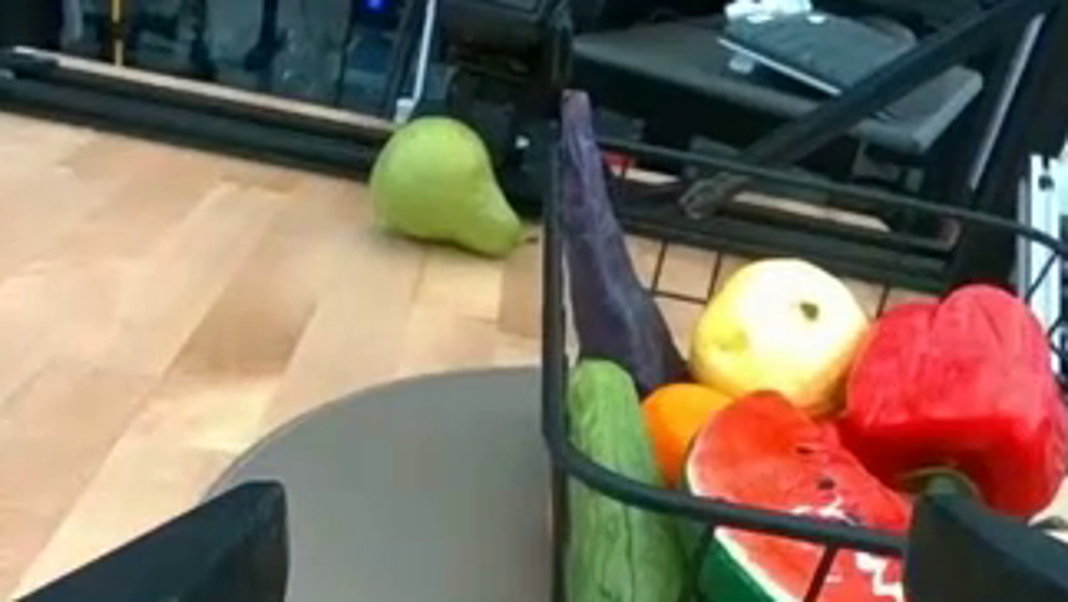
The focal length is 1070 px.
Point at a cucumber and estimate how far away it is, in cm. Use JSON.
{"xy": [623, 554], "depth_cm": 31.9}
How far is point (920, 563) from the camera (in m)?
0.104
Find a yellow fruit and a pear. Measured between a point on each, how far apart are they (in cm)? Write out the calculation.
Yellow fruit: pixel (778, 329), depth ≈ 42.7 cm
Pear: pixel (441, 200), depth ≈ 64.5 cm
Gap across the image ≈ 16.9 cm
Depth gap = 64.5 - 42.7 = 21.8 cm
Straight-line distance = √(gap across the image² + depth gap²) = √(16.9² + 21.8²) = 27.6 cm
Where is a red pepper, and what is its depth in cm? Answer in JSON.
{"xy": [953, 411], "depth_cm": 37.1}
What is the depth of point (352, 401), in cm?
48.1
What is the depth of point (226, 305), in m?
0.543
